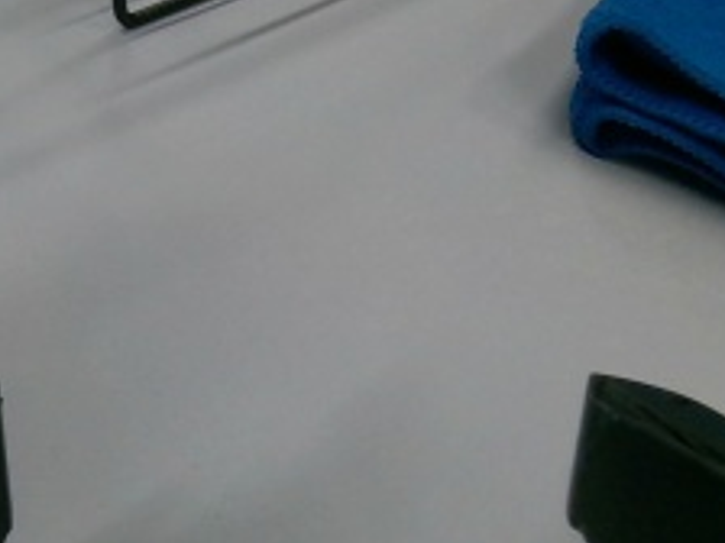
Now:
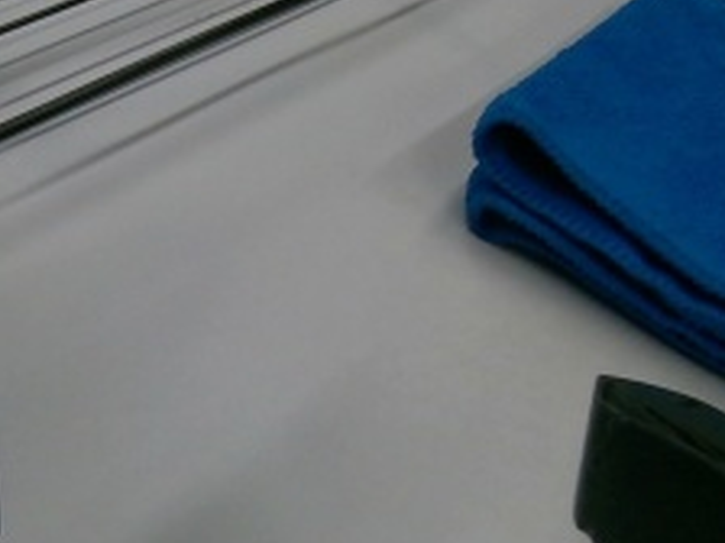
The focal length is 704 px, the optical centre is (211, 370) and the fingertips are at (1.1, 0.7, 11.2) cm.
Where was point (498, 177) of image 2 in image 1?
[609, 87]
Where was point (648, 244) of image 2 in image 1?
out of view
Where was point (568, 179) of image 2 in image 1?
[685, 76]
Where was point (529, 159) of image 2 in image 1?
[638, 66]
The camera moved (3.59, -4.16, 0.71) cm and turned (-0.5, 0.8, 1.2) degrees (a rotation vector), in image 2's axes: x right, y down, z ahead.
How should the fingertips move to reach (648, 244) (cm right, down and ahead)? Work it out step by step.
In image 1: out of view, so can't triangulate
Estimated depth ≈ 17.7 cm
Right of the camera = (x - centre x) × depth / focal length = (648 - 211) × 17.7 / 704 = 11.0 cm
Down from the camera = (y - centre y) × depth / focal length = (244 - 370) × 17.7 / 704 = -3.2 cm
From the fingertips = (right, down, depth) - fingertips = (11.0, -3.2, 17.7) - (1.1, 0.7, 11.2) = (9.9, -3.9, 6.5) cm
Between the fingers? no
